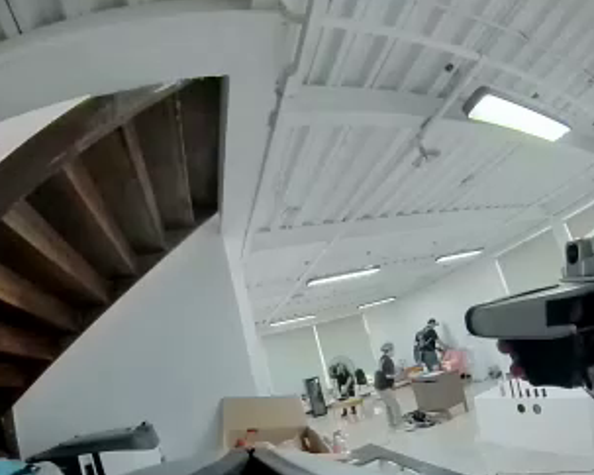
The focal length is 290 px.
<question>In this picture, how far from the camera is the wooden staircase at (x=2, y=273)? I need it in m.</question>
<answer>0.898 meters from the camera.</answer>
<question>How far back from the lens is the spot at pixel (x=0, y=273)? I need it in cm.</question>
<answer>I'd estimate 88.7 centimeters.</answer>
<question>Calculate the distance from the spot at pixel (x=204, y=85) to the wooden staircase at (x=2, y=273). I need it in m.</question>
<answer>About 1.227 meters.</answer>
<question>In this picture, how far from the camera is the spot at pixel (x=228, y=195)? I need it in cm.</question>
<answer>Its depth is about 188.5 centimeters.</answer>
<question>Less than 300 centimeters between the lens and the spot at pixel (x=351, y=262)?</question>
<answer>No</answer>
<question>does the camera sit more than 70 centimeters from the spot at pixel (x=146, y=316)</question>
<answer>Yes</answer>
